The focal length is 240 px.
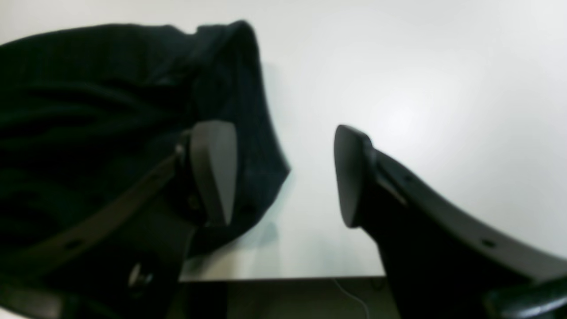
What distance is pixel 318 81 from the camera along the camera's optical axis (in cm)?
19.4

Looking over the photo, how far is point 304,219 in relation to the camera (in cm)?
17.7

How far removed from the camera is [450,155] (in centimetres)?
19.5

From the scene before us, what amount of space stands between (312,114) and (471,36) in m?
0.165

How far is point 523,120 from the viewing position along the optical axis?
0.206 m

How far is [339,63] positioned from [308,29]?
39mm

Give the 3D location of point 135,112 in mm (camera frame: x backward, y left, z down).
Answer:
(-160, 98, -31)

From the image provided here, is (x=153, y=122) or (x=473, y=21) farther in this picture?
(x=473, y=21)

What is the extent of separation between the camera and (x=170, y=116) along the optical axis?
164 millimetres

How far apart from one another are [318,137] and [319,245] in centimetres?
8.0

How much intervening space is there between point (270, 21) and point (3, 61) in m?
0.191

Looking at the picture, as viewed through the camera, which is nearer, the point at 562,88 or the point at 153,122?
the point at 153,122

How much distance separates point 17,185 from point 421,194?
217 millimetres

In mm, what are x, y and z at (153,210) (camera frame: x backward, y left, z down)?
(-69, 37, 14)

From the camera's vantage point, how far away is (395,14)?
0.210 metres

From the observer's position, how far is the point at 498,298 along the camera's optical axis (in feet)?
0.136

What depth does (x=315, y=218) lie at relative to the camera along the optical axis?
17.8 cm

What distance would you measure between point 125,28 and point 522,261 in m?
0.238

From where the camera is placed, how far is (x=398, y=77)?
0.201m

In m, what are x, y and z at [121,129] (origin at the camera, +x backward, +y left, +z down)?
(-0.156, 0.105, -0.019)
